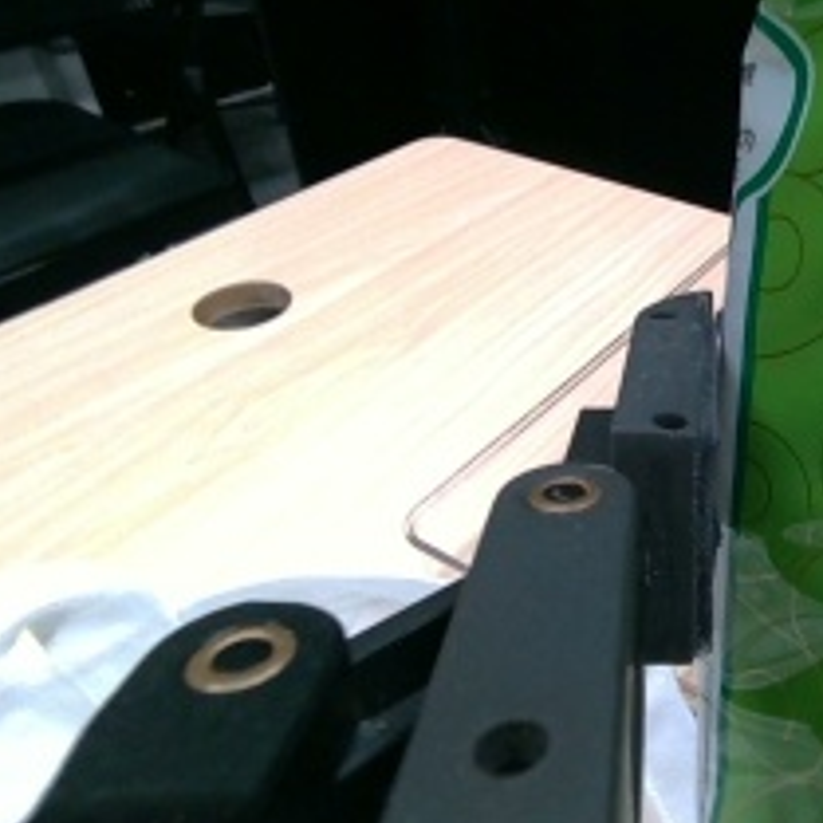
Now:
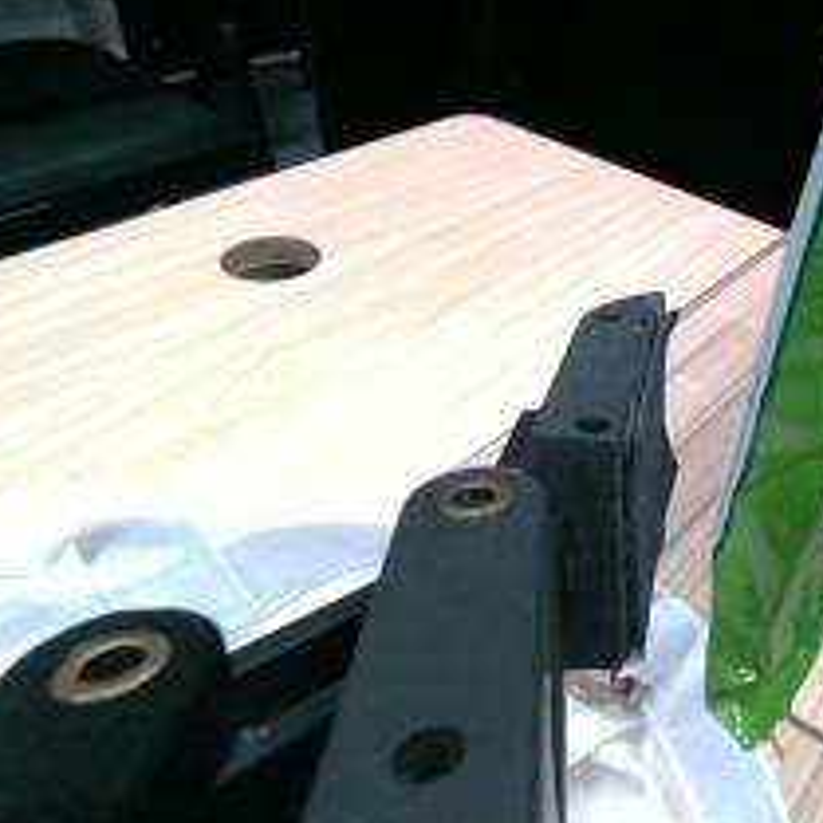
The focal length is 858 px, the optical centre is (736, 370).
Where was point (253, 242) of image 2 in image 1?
[223, 290]
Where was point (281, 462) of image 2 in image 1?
[265, 509]
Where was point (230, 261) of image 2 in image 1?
[202, 312]
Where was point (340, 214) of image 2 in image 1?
[310, 252]
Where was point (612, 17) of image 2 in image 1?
[574, 20]
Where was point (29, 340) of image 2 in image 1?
[9, 412]
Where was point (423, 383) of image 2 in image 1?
[401, 415]
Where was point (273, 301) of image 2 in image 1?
[246, 348]
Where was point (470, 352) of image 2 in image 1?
[446, 378]
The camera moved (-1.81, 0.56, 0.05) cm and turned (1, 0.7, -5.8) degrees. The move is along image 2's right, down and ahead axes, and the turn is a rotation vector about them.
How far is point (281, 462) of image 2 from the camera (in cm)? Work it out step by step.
Match in image 1: (265, 509)
Lens distortion: small
Without the rotation = (265, 509) rotated by (-1, -0.7, 5.8) degrees = (238, 476)
Shift in x = 238 - 281 = -43 px
Pixels from centre = 238 - 736 = -498 px
Depth = (focal length · move right - pixels from centre · move ahead) / shift = (858 · (-1.81) - (-498) · 0.05) / (-43) = (-1552.98 - (-24.9)) / (-43) = -1528.08 / (-43) = 35.5 cm
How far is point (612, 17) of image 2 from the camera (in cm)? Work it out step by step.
Match in image 1: (574, 20)
Lens distortion: small
Without the rotation = (574, 20) rotated by (-1, -0.7, 5.8) degrees = (600, 22)
Shift in x = 600 - 612 = -12 px
Pixels from centre = 600 - 736 = -136 px
Depth = (focal length · move right - pixels from centre · move ahead) / shift = (858 · (-1.81) - (-136) · 0.05) / (-12) = (-1552.98 - (-6.8)) / (-12) = -1546.18 / (-12) = 128.8 cm
